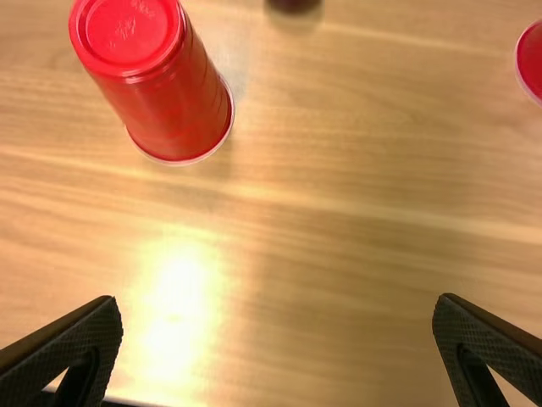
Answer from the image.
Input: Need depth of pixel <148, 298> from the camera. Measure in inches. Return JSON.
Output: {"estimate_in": 10.4}
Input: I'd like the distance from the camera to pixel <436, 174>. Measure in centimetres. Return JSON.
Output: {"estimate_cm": 28.5}
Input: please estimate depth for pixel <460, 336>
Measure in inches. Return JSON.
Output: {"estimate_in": 2.8}
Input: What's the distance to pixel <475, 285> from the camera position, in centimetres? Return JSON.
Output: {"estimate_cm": 27.2}
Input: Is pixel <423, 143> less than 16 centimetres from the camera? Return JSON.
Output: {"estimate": false}
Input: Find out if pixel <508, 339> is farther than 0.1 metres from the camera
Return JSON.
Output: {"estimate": false}
